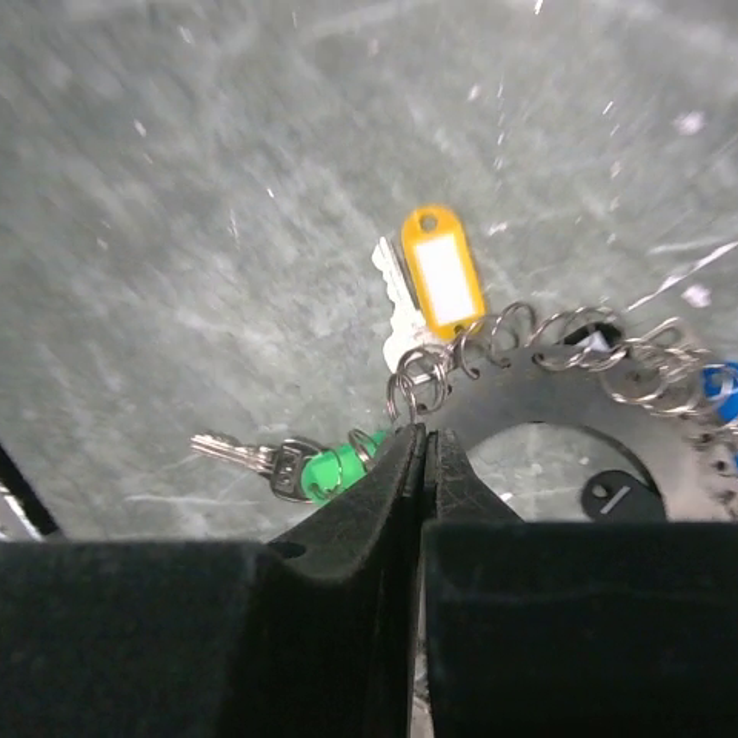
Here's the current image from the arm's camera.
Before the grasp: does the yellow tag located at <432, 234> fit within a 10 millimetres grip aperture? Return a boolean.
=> False
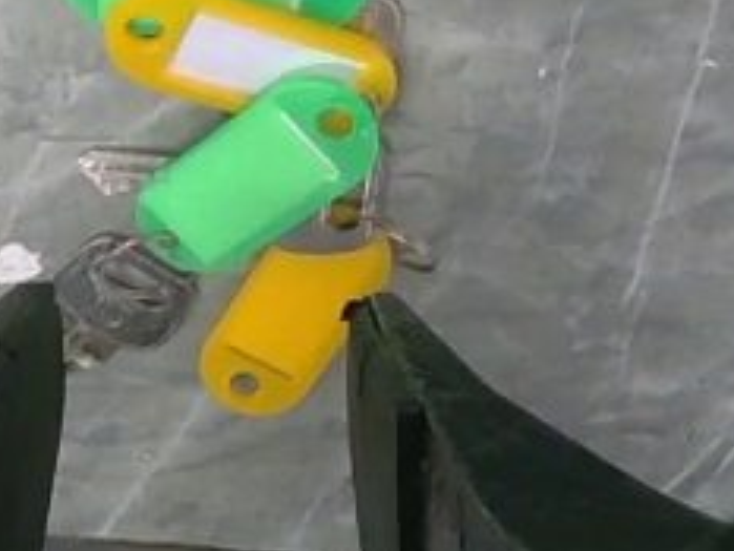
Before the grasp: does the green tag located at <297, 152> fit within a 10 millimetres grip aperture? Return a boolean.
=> False
